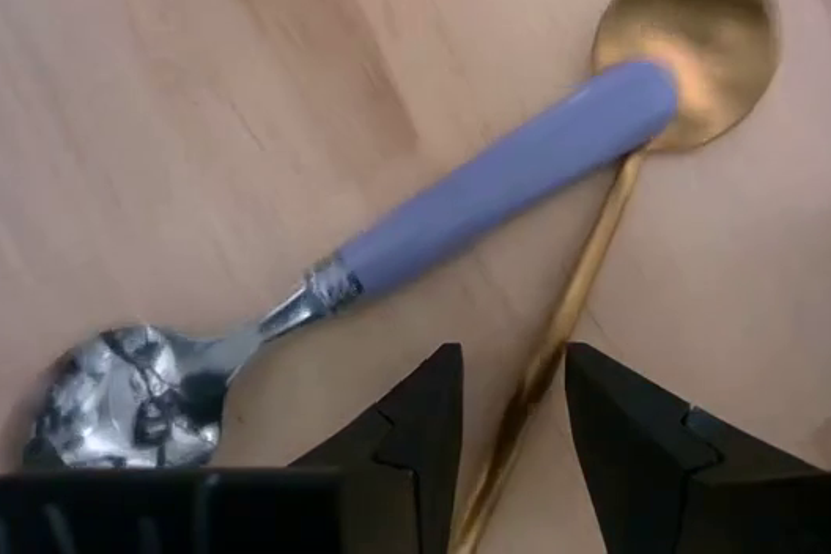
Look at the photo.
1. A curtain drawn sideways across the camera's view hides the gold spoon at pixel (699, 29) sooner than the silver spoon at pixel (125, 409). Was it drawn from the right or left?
Right.
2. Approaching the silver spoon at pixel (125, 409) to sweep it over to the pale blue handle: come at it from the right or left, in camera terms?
Left.
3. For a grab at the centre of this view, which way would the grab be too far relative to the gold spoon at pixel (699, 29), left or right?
Left.
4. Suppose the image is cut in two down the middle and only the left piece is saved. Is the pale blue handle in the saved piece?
No.
